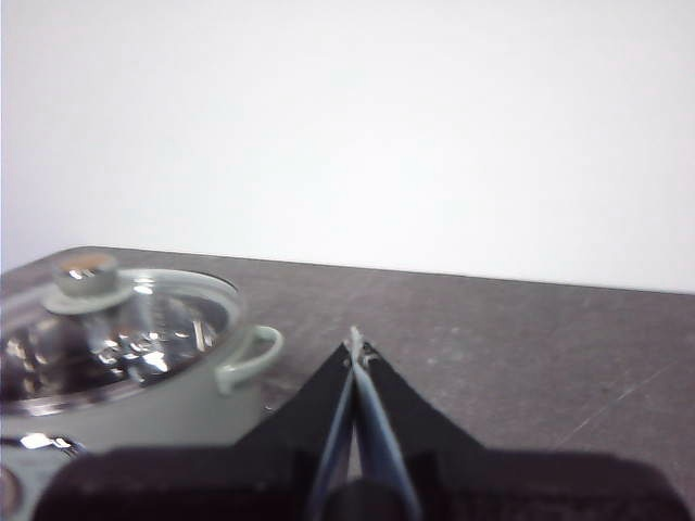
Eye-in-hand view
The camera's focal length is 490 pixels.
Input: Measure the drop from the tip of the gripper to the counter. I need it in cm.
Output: 25.8 cm.
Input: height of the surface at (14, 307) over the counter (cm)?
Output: 13.9 cm.
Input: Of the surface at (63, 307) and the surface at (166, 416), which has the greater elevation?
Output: The surface at (63, 307).
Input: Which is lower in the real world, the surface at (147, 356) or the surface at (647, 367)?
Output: The surface at (647, 367).
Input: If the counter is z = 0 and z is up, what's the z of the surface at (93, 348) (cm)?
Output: 8.6 cm.
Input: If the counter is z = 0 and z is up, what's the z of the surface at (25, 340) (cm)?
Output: 11.2 cm.
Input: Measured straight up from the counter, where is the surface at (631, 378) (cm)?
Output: 0.0 cm.
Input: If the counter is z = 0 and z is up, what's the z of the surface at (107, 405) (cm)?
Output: 13.3 cm.
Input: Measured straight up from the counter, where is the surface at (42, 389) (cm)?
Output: 6.8 cm.
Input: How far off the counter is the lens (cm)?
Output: 33.1 cm.
